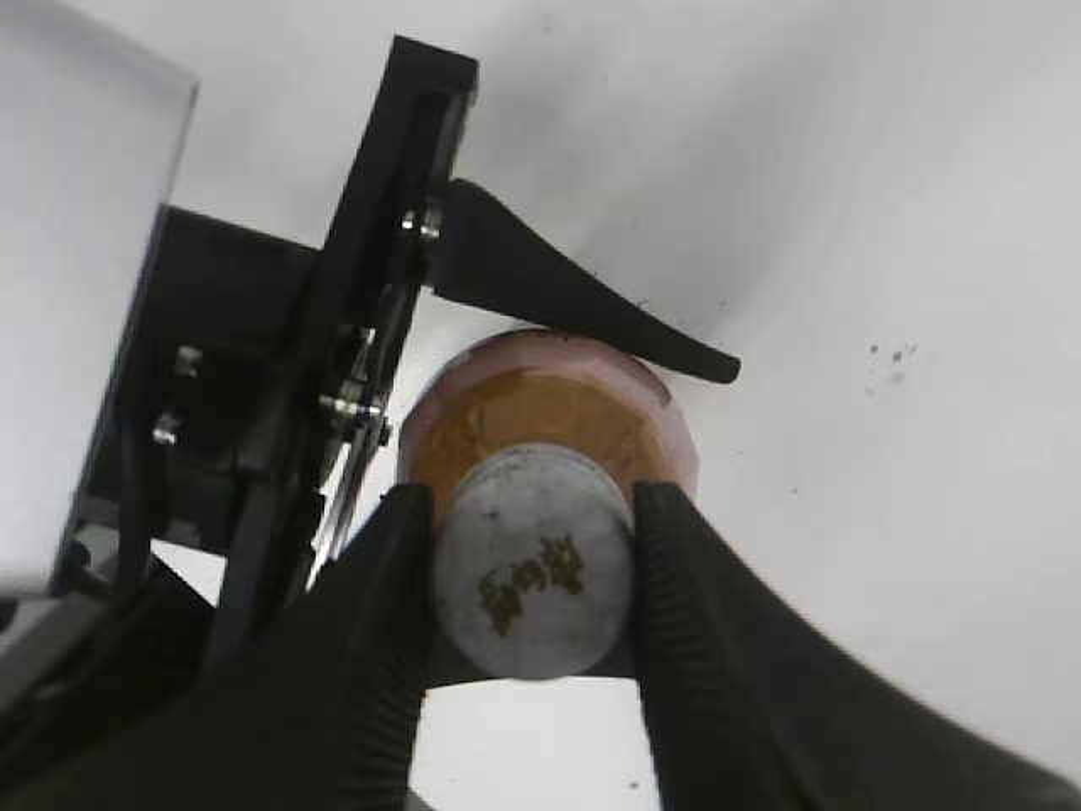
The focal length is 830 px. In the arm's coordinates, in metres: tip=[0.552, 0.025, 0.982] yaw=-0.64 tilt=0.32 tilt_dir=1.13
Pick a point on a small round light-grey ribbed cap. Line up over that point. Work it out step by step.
Small round light-grey ribbed cap: at (532, 580)
Spot straight below the gripper: (536, 549)
Error right in the image ≈ 0.000 m
Error up in the image ≈ 0.000 m
Image right, in the arm's axes = (cos(yaw), sin(yaw)) = (cos(-0.64), sin(-0.64)) = (0.802, -0.597)
Image up, in the arm's axes = (-sin(yaw), cos(yaw)) = (0.597, 0.802)
Move = error right × image right + error up × image up = 0.000 × (0.802, -0.597) + 0.000 × (0.597, 0.802) = (0.000, 0.000) m
Target = tip + move = (0.552, 0.025) + (0.000, 0.000) = (0.552, 0.025) m
Distance to move = √(0.000² + 0.000²) = 0.000 m
Already lined up (within 0.02 m)? 0.000 < 0.02, so yes
